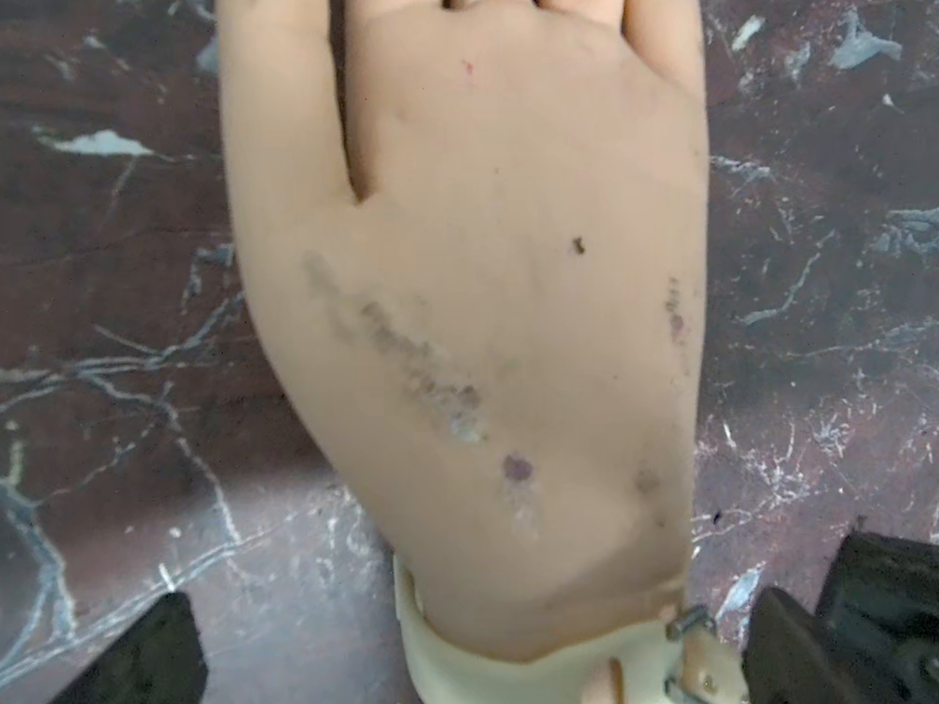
is the gripper right of the watch located at (545, 695)
Return a boolean.
Answer: False
What up/down adjustment of the end effector, in its own frame, centers it on the watch located at (545, 695)? (in millimeters)
Answer: In tool coordinates, the vertical delta from the gripper's pointing axis to the watch located at (545, 695) is 15 mm down.
